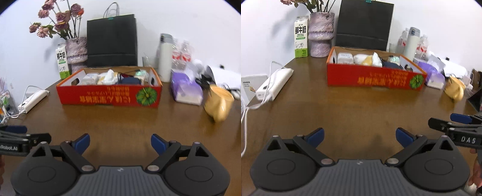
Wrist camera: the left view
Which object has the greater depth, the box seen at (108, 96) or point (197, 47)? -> point (197, 47)
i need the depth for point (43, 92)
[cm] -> 40.7
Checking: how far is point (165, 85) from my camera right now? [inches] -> 18.3
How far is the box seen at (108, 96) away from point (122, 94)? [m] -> 0.040
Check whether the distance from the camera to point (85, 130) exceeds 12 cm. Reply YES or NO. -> YES
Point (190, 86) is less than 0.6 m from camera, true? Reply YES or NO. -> YES
